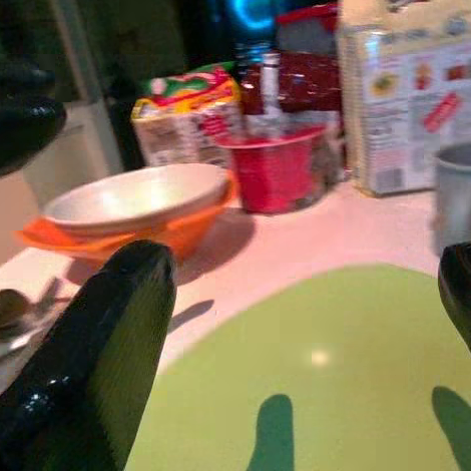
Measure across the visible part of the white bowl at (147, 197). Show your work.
Real span ≈ 14.5 cm
Edges: (51, 221), (226, 178)
Span in the image = √((226 - 51)² + (221 - 178)²) = 180 px
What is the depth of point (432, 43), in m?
0.39
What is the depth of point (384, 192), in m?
0.45
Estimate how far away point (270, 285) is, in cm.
31.2
